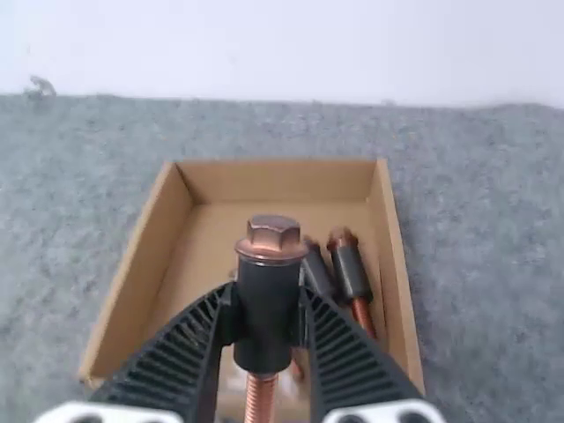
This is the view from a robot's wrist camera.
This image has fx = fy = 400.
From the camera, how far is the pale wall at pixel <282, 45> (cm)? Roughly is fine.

36 cm

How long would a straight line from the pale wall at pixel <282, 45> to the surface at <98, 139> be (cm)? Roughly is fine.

20 cm

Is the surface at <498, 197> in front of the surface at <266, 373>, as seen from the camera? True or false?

False

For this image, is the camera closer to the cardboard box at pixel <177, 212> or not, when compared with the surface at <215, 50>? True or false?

True

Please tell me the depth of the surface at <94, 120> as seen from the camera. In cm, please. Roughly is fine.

40 cm

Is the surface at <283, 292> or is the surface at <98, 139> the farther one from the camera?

The surface at <98, 139>

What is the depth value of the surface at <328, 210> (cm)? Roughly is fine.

29 cm

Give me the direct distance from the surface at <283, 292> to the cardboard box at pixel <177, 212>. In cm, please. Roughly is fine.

19 cm

